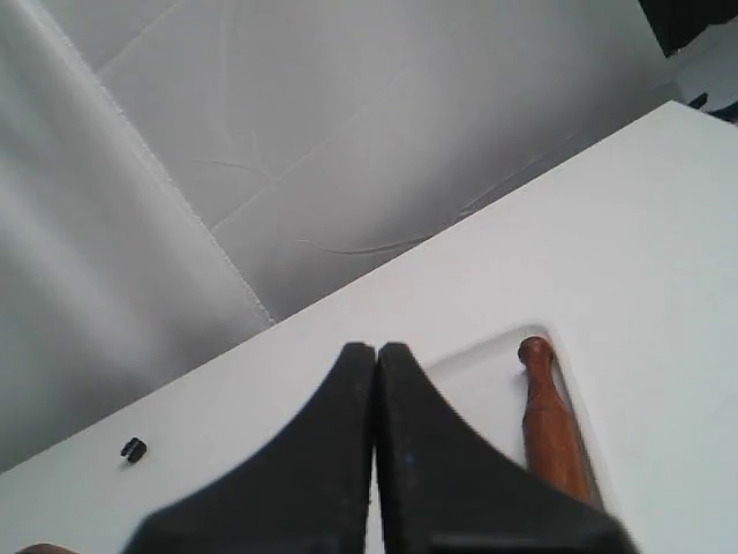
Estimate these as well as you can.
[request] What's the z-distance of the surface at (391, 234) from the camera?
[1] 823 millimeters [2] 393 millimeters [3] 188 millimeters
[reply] 1
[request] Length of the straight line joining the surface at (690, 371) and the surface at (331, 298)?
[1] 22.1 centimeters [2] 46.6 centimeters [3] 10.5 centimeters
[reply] 2
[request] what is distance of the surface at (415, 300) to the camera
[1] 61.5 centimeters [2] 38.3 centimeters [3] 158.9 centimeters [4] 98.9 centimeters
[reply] 1
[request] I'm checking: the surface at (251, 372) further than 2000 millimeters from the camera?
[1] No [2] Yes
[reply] 1
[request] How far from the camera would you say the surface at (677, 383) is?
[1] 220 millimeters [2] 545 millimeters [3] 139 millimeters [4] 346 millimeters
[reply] 4
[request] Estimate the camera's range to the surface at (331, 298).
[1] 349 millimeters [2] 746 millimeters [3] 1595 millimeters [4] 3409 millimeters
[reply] 2
